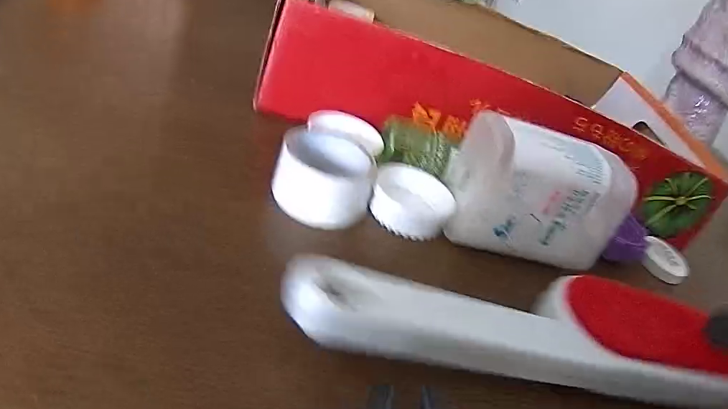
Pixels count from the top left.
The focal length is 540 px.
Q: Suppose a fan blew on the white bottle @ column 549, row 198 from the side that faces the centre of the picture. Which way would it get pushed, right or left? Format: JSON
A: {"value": "right"}
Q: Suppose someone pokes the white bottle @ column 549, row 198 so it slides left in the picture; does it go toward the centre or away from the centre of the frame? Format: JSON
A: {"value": "toward the centre"}
